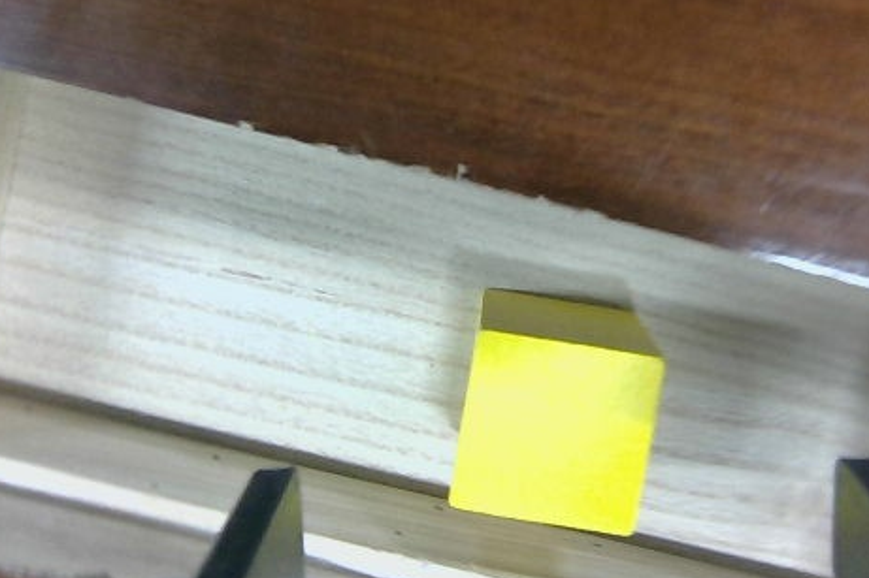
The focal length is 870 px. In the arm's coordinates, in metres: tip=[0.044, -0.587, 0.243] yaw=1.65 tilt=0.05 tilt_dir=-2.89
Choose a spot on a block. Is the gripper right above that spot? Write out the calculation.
Block: pixel (560, 401)
Spot straight below the gripper: (541, 364)
Error right in the image ≈ 0.004 m
Error up in the image ≈ -0.010 m
Image right, in the arm's axes = (cos(yaw), sin(yaw)) = (cos(1.65), sin(1.65)) = (-0.079, 0.997)
Image up, in the arm's axes = (-sin(yaw), cos(yaw)) = (-0.997, -0.079)
Move = error right · image right + error up · image up = 0.004 · (-0.079, 0.997) + (-0.010) · (-0.997, -0.079) = (0.010, 0.005) m
New position = tip + move = (0.044, -0.587) + (0.010, 0.005) = (0.054, -0.582) m
Length of the move = √(0.010² + 0.005²) = 0.011 m
Lined up (within 0.02 m)? 0.011 < 0.02, so yes
